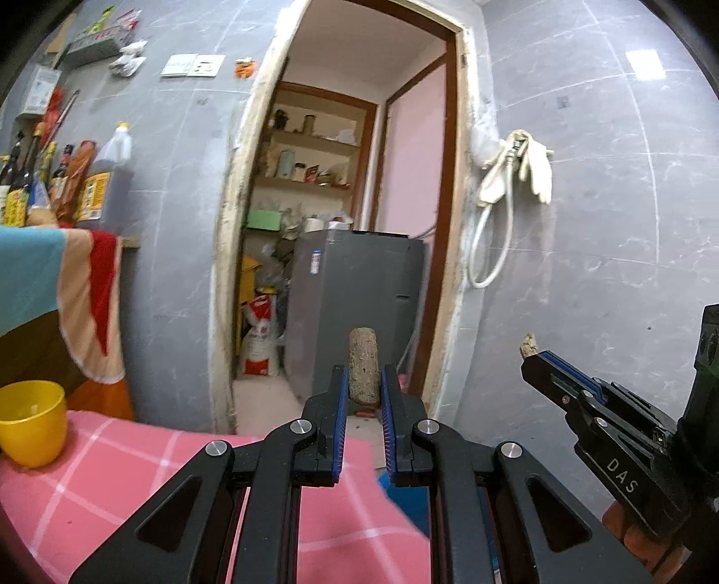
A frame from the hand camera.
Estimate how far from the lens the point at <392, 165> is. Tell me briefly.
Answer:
The point at <392, 165> has a depth from the camera of 66.3 in.
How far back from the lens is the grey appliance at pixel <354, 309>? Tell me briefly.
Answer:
The z-distance from the camera to the grey appliance at pixel <354, 309> is 46.0 in.
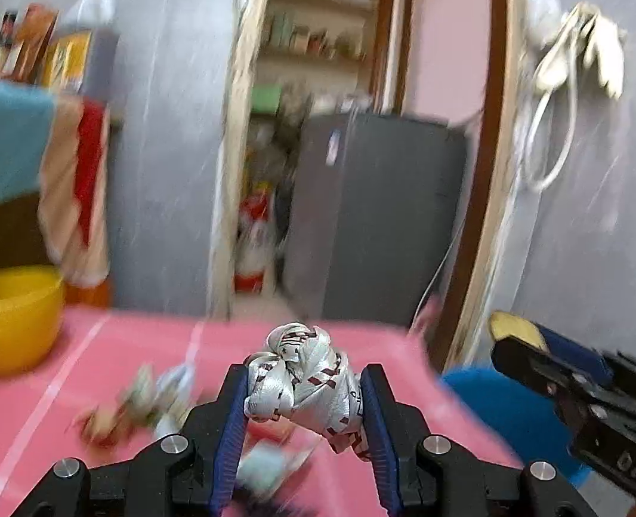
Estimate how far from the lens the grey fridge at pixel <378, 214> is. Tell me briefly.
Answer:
The grey fridge at pixel <378, 214> has a depth from the camera of 48.5 in.
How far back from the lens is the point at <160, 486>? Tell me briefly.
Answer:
The z-distance from the camera to the point at <160, 486> is 2.2 in.
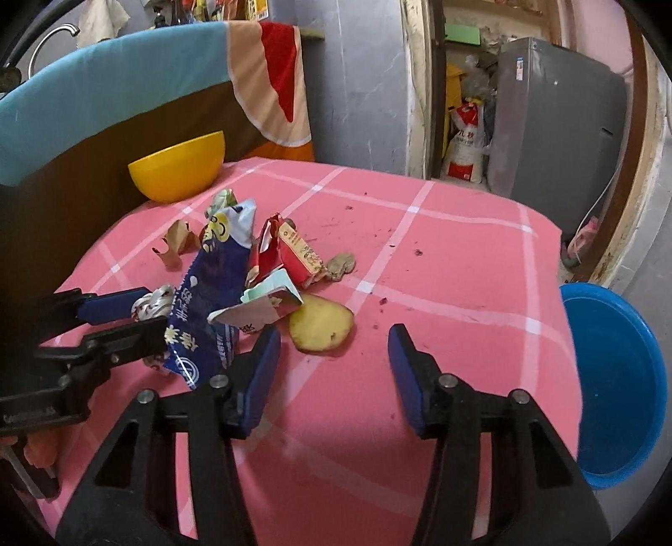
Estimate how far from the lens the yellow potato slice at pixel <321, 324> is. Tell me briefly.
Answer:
The yellow potato slice at pixel <321, 324> has a depth from the camera of 5.0 in.
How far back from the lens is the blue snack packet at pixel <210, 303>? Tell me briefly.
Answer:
The z-distance from the camera to the blue snack packet at pixel <210, 303> is 4.9 in.
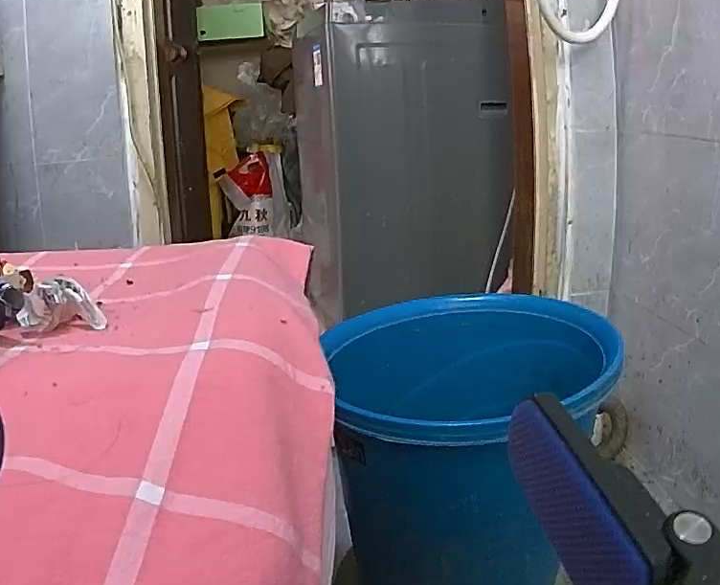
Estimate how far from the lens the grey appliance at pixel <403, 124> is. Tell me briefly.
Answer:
The grey appliance at pixel <403, 124> has a depth from the camera of 51.5 in.
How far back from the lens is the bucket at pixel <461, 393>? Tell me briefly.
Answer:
The z-distance from the camera to the bucket at pixel <461, 393> is 24.5 in.
